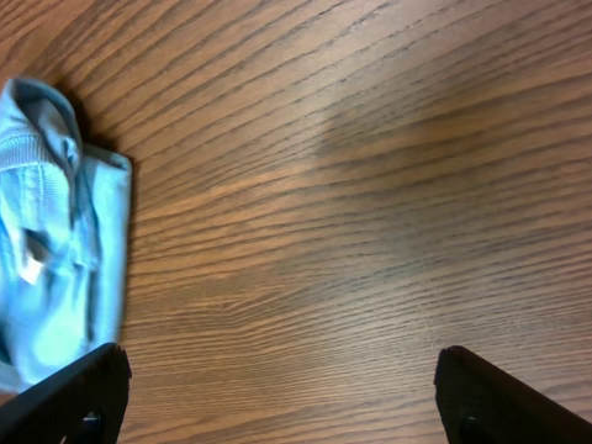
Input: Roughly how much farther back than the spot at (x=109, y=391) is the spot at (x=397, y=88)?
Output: ~4.0 in
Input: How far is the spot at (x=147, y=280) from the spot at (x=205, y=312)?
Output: ~1.8 in
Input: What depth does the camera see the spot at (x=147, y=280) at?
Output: ~10.5 in
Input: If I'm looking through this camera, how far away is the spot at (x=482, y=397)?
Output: ~3.0 in
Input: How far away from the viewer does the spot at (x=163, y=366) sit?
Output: ~11.6 in
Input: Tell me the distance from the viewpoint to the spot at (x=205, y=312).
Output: ~10.4 in
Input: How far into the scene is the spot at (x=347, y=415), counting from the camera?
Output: ~10.6 in
